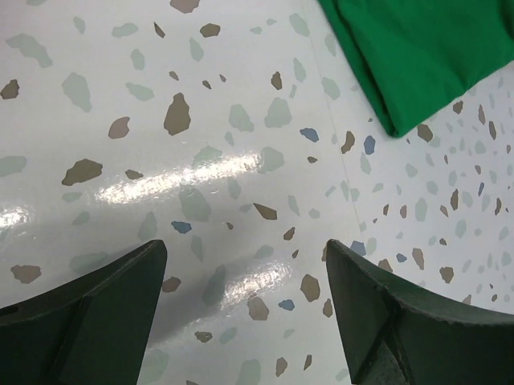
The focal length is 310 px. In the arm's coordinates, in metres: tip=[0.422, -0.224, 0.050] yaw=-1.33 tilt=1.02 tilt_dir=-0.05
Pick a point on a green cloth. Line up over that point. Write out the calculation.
Green cloth: at (416, 54)
Spot straight below the gripper: (219, 243)
Offset right in the picture ≈ 0.167 m
Offset up in the picture ≈ 0.157 m
Picture right, in the arm's axes = (cos(yaw), sin(yaw)) = (cos(-1.33), sin(-1.33)) = (0.238, -0.971)
Picture up, in the arm's axes = (-sin(yaw), cos(yaw)) = (0.971, 0.238)
Move = offset right × picture right + offset up × picture up = 0.167 × (0.238, -0.971) + 0.157 × (0.971, 0.238) = (0.192, -0.125) m
Goal = tip + move = (0.422, -0.224) + (0.192, -0.125) = (0.614, -0.349) m
Distance to move = √(0.192² + (-0.125)²) = 0.229 m
Lined up before the move (within 0.02 m)? 0.229 ≥ 0.02, so no
